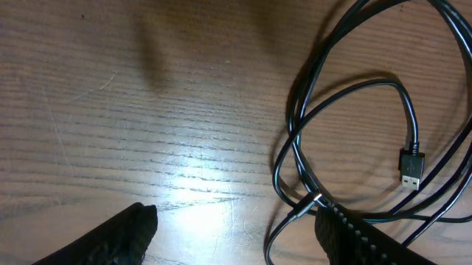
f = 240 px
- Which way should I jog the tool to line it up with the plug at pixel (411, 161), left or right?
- right
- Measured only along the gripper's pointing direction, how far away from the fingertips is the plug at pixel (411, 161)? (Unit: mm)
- 91mm
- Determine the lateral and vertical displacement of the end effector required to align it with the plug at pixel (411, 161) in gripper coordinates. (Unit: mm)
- 140mm to the right; 32mm down
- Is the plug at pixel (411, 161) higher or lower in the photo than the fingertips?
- higher
